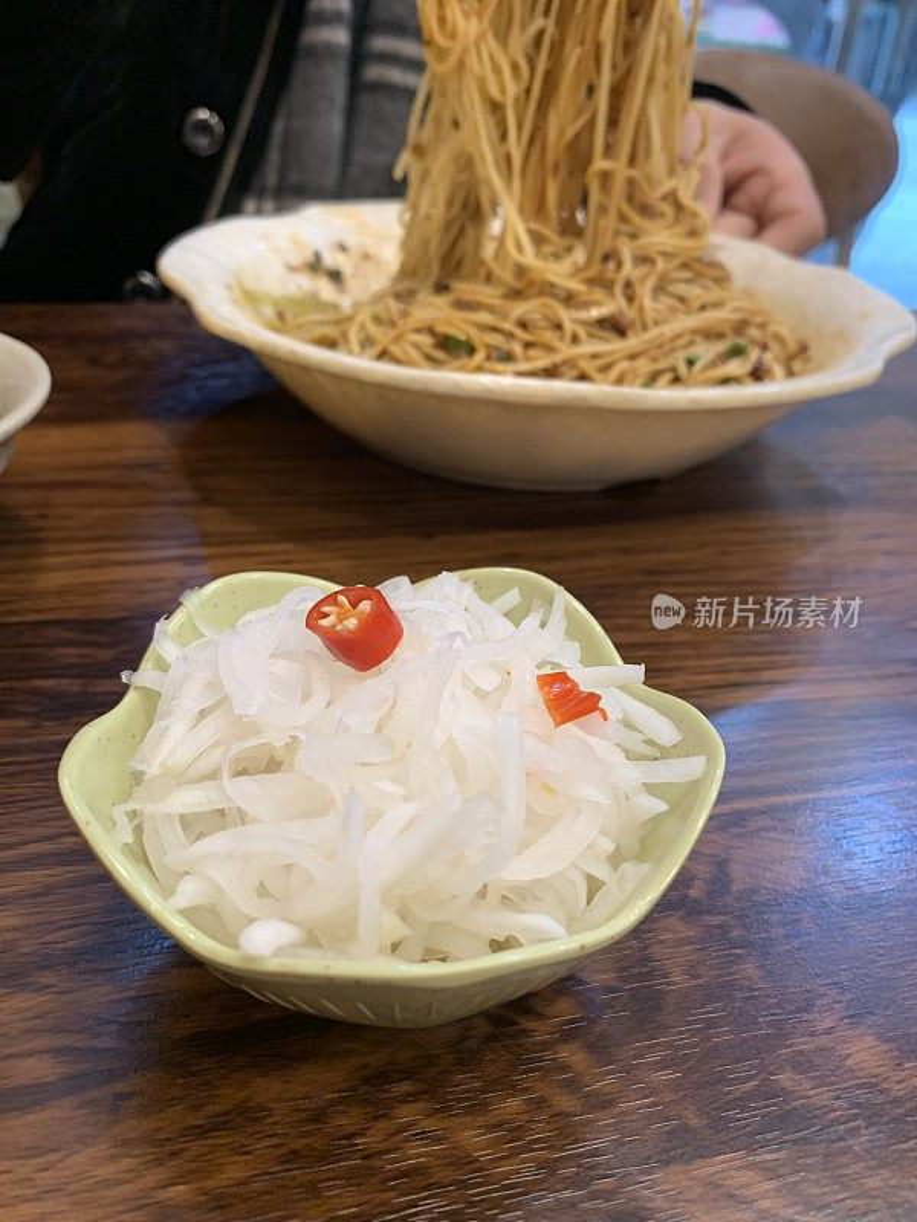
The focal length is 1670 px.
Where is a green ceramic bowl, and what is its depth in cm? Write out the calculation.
Pixel: (379, 981)
Edges: (72, 816), (682, 862)
Apparent span = sqrt((682 - 72)**2 + (862 - 816)**2) = 612 px
Actual span ~ 10.0 cm
Distance from the camera = focal length * actual span / apparent span = 1670 * 10.0 / 612 = 27.3 cm
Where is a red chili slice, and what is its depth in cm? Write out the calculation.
Pixel: (356, 625)
Edges: (315, 604), (396, 646)
Apparent span = sqrt((396 - 315)**2 + (646 - 604)**2) = 91 px
Actual span ~ 1.7 cm
Distance from the camera = focal length * actual span / apparent span = 1670 * 1.7 / 91 = 31.2 cm
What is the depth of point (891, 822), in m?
0.357
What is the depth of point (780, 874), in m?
0.339
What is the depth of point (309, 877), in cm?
27.7
